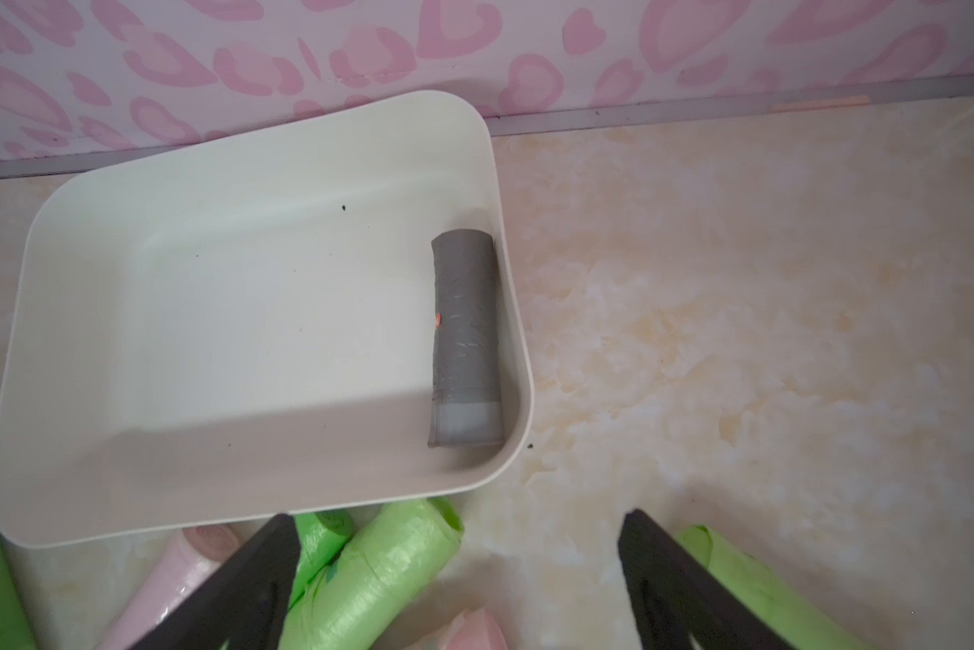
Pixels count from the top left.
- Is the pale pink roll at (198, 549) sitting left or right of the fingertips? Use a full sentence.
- In this image, the pale pink roll at (198, 549) sits on the gripper's left.
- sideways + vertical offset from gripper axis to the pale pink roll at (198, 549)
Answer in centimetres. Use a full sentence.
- The in-plane displacement from the gripper axis to the pale pink roll at (198, 549) amounts to 17.5 cm left and 15.2 cm down.
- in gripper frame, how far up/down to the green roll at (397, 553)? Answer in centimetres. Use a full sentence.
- The TCP, moving up or down in gripper coordinates to center on the green roll at (397, 553), needs to go 12.9 cm down.
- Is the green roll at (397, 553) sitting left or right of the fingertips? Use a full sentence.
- In this image, the green roll at (397, 553) sits on the gripper's left.
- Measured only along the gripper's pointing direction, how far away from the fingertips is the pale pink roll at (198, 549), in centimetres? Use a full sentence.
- The approach-axis offset between the TCP and the pale pink roll at (198, 549) is 9.6 cm.
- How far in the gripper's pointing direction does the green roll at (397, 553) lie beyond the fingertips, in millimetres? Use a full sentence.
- The green roll at (397, 553) lies ahead of the gripper tips, along the gripper axis, by 80 mm.
